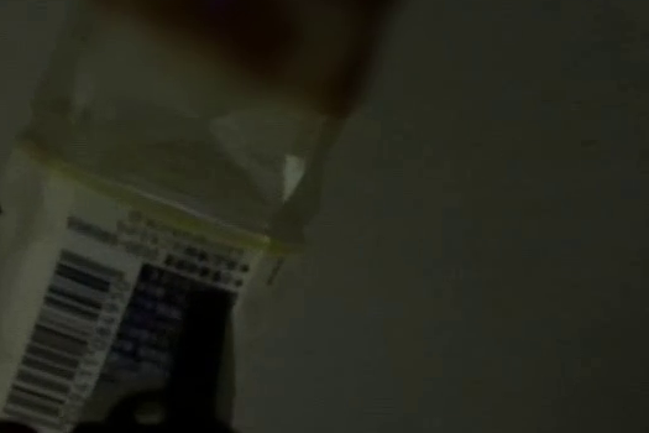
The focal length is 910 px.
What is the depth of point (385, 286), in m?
0.389
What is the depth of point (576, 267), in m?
0.398
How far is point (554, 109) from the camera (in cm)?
37.7
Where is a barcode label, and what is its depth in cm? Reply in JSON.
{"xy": [71, 332], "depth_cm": 17.0}
